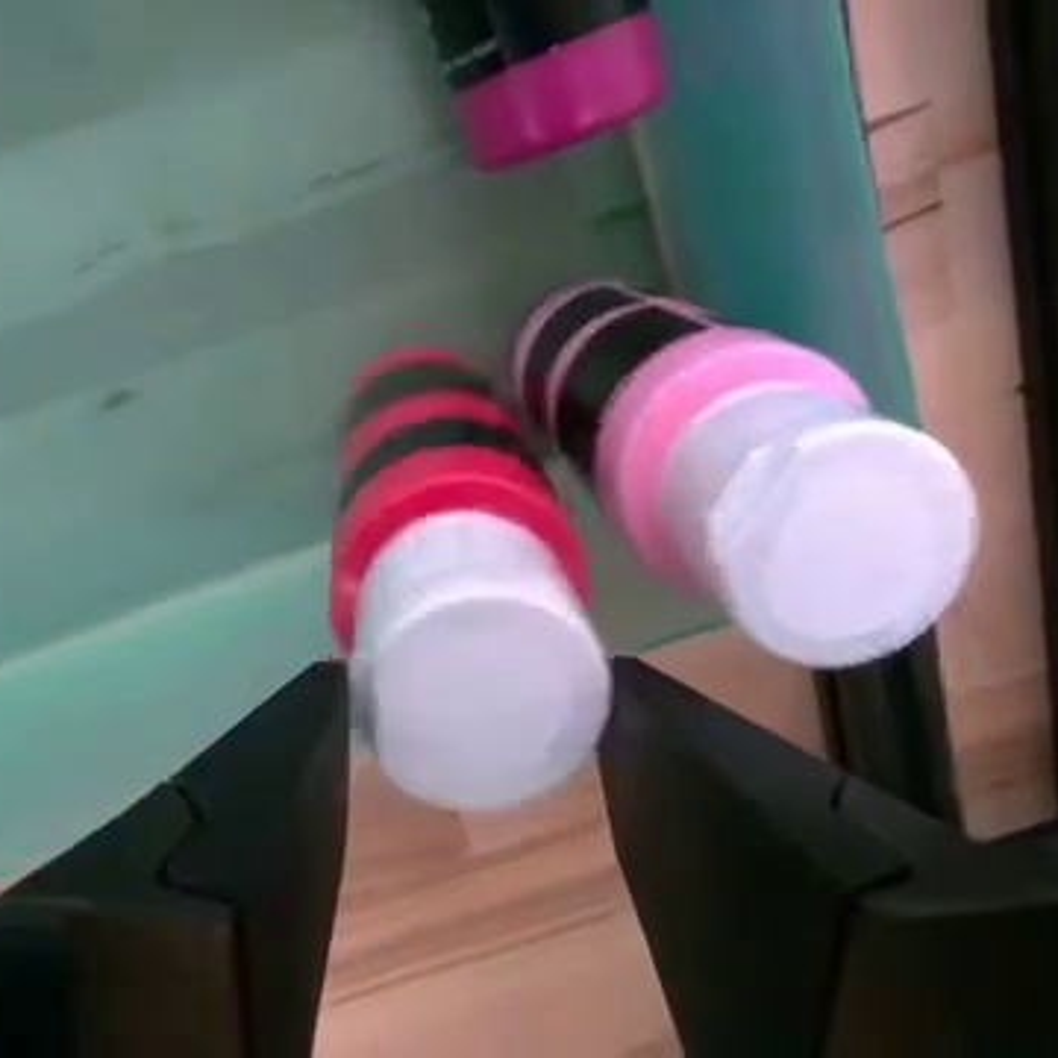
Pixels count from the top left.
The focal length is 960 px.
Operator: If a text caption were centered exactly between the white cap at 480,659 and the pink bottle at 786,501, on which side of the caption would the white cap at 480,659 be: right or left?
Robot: left
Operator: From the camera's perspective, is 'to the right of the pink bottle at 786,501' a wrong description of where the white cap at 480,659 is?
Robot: yes
